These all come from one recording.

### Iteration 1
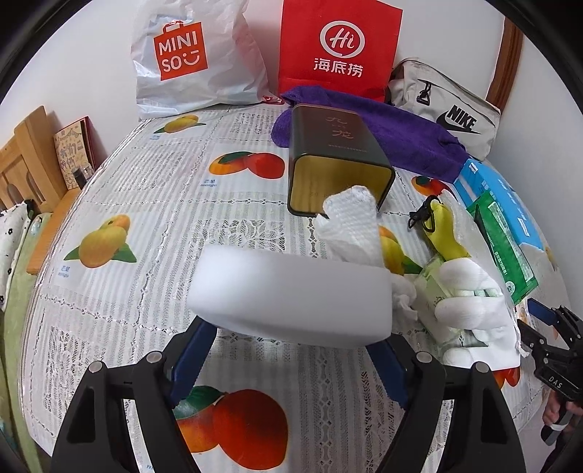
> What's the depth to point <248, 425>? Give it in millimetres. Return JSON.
{"value_mm": 97}

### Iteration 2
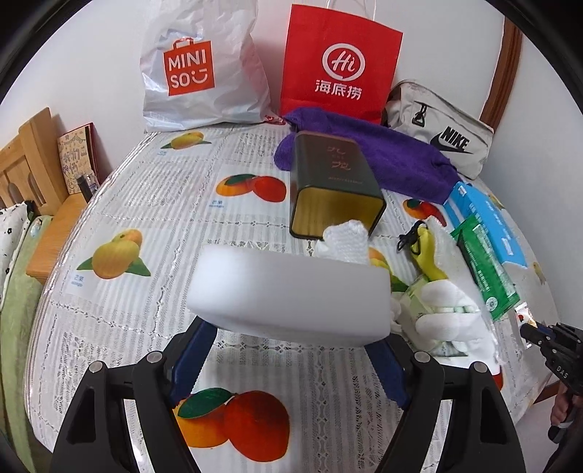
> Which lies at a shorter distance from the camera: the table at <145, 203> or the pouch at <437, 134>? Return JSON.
{"value": "table"}
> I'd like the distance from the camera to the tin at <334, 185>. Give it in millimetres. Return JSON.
{"value_mm": 171}

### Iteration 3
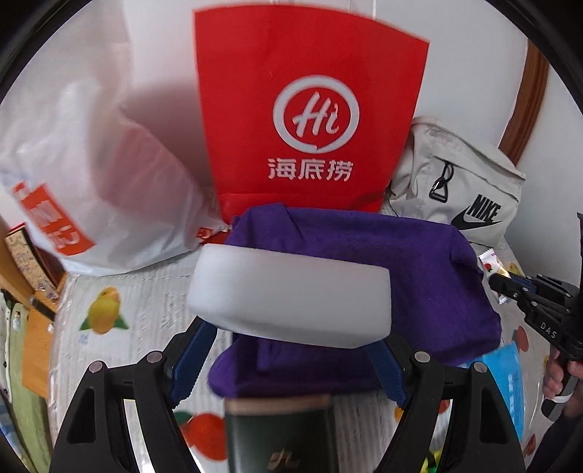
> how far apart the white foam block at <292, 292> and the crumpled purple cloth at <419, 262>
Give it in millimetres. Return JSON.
{"value_mm": 269}
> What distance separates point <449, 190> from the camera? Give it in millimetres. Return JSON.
{"value_mm": 267}
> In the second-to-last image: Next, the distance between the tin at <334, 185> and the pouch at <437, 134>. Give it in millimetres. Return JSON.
{"value_mm": 442}

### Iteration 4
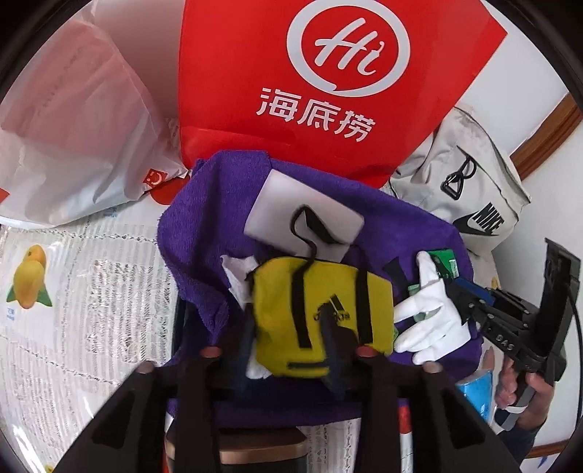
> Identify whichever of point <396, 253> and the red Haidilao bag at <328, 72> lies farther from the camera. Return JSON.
{"value": "point <396, 253>"}
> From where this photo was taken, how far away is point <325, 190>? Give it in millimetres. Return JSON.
{"value_mm": 210}
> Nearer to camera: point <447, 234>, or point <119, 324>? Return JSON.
{"value": "point <119, 324>"}
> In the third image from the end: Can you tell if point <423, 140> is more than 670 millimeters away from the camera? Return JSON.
{"value": false}
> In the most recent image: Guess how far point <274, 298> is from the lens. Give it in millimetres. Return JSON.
{"value_mm": 123}
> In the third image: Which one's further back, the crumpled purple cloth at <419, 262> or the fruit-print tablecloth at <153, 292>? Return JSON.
{"value": "crumpled purple cloth"}
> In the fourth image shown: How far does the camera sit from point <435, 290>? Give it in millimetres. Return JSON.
{"value_mm": 190}
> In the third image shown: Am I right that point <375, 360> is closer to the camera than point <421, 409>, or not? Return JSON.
{"value": false}
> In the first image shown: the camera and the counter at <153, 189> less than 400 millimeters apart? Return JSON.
{"value": true}
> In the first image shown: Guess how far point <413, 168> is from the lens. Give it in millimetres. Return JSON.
{"value_mm": 259}
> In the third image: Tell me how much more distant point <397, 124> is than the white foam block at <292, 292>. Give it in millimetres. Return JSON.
{"value_mm": 106}
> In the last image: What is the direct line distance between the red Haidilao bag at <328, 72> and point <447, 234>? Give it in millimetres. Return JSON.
{"value_mm": 259}
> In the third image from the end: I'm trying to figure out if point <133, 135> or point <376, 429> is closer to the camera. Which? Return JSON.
{"value": "point <376, 429>"}
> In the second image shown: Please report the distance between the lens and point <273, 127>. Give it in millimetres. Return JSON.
{"value_mm": 378}
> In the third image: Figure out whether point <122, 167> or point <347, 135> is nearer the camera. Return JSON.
{"value": "point <122, 167>"}
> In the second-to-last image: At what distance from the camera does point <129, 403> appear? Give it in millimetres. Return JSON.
{"value_mm": 150}
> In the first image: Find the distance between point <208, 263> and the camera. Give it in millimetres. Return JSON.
{"value_mm": 90}
